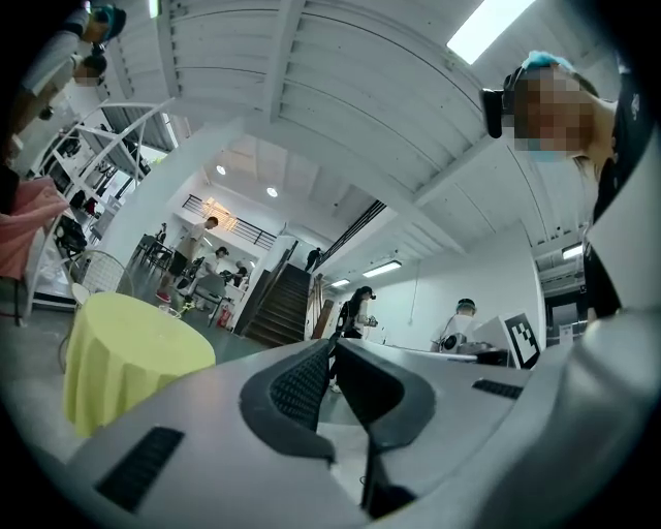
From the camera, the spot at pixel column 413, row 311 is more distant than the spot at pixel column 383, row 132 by 4.2 ft.
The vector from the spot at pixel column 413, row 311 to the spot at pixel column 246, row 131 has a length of 12.2 ft.
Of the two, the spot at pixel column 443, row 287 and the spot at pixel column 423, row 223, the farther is the spot at pixel column 443, row 287.
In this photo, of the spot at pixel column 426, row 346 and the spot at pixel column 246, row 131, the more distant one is the spot at pixel column 426, row 346.
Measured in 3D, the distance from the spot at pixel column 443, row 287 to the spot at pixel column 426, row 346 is 3.2 ft.
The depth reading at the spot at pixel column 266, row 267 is 9.4 ft.
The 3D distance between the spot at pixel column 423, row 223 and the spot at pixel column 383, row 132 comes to 4.0 ft.
